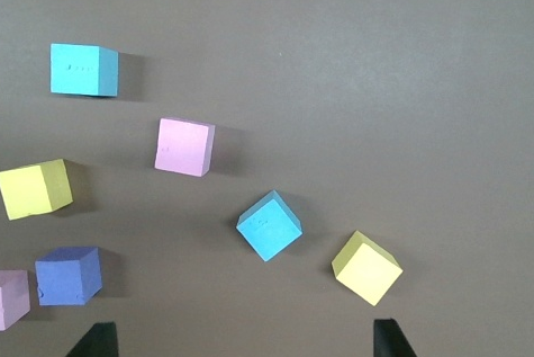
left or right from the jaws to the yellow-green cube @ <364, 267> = Right.
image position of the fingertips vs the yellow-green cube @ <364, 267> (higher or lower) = Lower.
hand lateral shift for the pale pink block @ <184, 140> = Left: 97 mm.
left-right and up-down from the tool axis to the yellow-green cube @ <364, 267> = Right: 127 mm, then down: 112 mm.
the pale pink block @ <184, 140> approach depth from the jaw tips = 378 mm.
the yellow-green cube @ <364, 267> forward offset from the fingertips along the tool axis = 376 mm.
